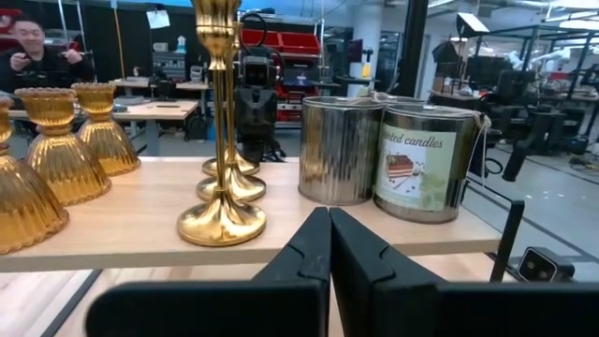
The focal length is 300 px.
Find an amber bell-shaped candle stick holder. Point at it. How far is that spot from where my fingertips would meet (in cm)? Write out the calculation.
Where the fingertips would meet: pixel (330, 224), depth ≈ 11.0 cm
Amber bell-shaped candle stick holder: pixel (61, 157), depth ≈ 24.8 cm
Ahead = object depth - fingertip depth = 24.8 - 11.0 = 13.8 cm
Right of the fingertips ≈ -20.9 cm
Down from the fingertips ≈ -3.0 cm
Total distance = sqrt(ahead^2 + right^2 + down^2) = sqrt(13.8^2 + (-20.9)^2 + (-3.0)^2) = 25.2 cm
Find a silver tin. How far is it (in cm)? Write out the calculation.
Pixel: (340, 118)
Edges: (301, 149), (377, 153)
Size in pixels = sqrt((377 - 301)^2 + (153 - 149)^2) = 76 px
Real size ≈ 7.1 cm
Distance from the camera = focal length * real size / size in pixels = 300 * 7.1 / 76 = 28.0 cm
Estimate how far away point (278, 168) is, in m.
0.37
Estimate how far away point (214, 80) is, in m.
0.20
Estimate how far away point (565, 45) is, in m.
3.44
